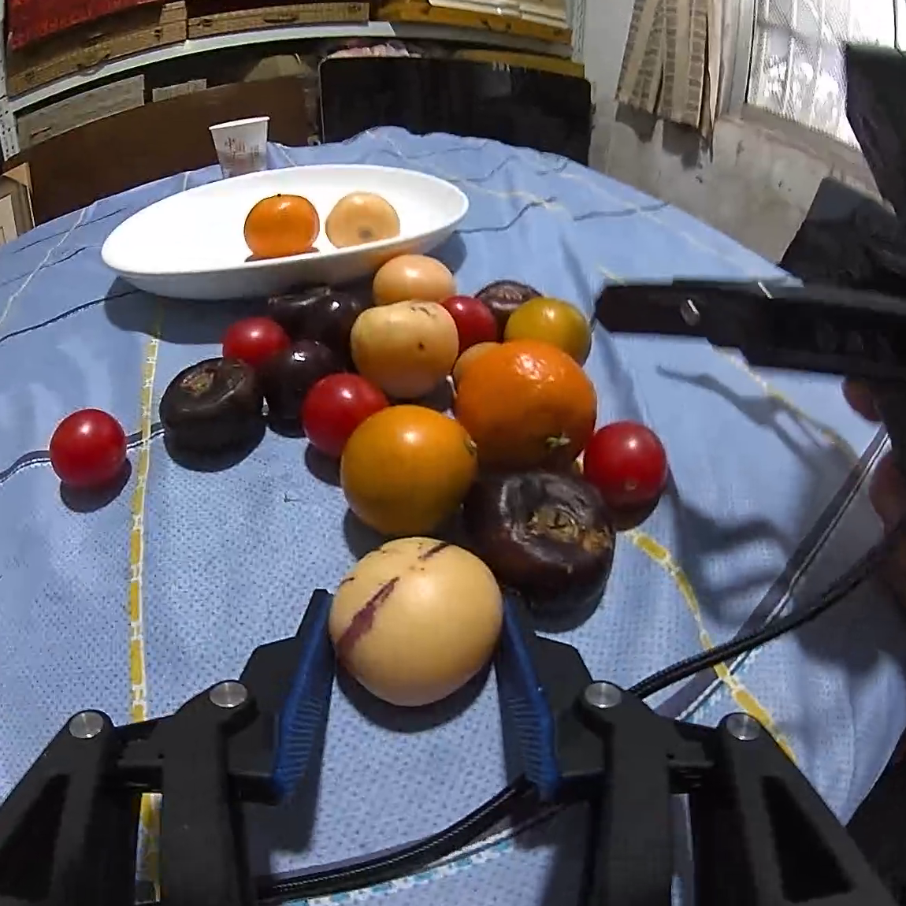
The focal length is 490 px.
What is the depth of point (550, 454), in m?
0.142
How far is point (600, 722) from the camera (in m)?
0.068
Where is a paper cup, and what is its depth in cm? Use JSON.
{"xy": [239, 141], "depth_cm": 43.0}
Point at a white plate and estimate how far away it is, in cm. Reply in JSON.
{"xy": [182, 247], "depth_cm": 29.9}
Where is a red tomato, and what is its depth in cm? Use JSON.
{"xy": [339, 404], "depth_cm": 15.2}
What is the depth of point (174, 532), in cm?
14.5
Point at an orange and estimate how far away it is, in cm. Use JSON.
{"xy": [523, 400], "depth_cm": 13.7}
